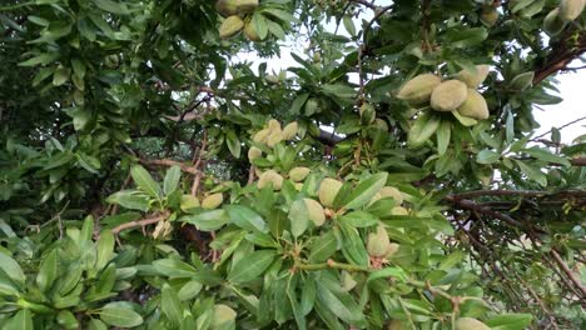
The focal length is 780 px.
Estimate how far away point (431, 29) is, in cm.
71.2
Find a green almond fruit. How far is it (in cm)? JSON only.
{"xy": [418, 89], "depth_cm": 65.9}
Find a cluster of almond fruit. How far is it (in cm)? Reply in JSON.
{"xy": [448, 93], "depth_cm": 63.9}
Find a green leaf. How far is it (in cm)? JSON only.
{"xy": [207, 220], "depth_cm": 63.5}
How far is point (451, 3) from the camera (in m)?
0.72
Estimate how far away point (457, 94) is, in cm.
63.8
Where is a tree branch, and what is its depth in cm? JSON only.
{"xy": [140, 223], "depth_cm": 71.3}
